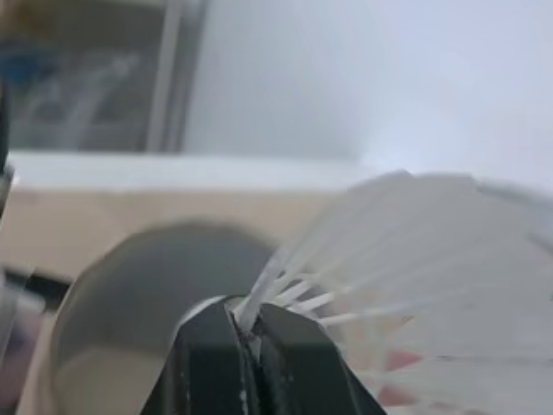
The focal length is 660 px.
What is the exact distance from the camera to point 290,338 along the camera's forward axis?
0.263ft

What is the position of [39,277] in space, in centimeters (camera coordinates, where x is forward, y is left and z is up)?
(20.6, 7.7, -2.3)

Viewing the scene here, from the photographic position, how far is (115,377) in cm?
15.6

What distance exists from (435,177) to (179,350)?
70mm

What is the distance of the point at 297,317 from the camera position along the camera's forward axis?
9.2 cm

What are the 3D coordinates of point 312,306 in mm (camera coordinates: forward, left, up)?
(120, -6, -18)

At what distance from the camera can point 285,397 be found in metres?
0.069

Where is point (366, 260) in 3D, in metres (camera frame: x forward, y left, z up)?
(0.120, -0.015, -0.010)

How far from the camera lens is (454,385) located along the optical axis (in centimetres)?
12.3

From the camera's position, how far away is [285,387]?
7.0 cm

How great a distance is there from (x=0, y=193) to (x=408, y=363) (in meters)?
0.151

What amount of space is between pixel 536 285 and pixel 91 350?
0.100 meters

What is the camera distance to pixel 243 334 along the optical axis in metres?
0.087

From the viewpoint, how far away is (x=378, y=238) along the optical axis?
120 mm

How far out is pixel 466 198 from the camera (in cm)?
12.6
